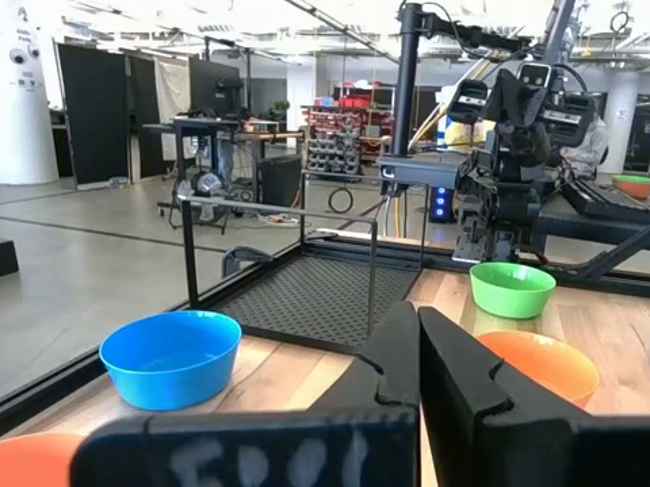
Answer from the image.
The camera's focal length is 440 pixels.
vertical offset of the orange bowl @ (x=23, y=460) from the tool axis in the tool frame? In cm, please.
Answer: down 16.2
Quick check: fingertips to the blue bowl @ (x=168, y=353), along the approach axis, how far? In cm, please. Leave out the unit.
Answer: 26.0
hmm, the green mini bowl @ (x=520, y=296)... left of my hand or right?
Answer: right
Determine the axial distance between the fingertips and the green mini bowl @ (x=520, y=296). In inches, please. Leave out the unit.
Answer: 13.1
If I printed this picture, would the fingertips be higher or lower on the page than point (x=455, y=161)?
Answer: lower
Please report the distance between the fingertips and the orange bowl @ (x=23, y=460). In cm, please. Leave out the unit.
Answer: 30.6
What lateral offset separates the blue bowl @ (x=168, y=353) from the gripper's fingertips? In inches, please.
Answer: left 8.5
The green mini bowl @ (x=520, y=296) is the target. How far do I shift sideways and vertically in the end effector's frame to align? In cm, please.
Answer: right 13.9, down 15.7
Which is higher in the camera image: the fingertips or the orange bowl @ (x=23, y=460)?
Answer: the fingertips
